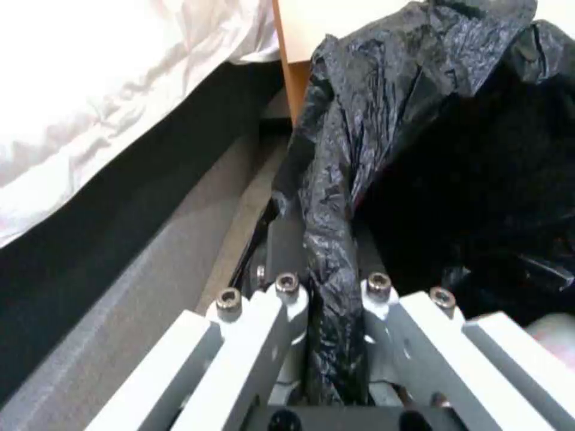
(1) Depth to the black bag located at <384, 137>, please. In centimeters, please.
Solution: Estimated at 11.6cm.
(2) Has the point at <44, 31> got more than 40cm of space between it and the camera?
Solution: no
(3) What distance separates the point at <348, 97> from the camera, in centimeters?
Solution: Approximately 11.8cm.
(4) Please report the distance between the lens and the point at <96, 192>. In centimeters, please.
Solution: Estimated at 36.4cm.
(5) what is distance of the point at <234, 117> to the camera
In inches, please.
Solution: The depth is 24.6in.
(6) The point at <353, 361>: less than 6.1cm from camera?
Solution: no
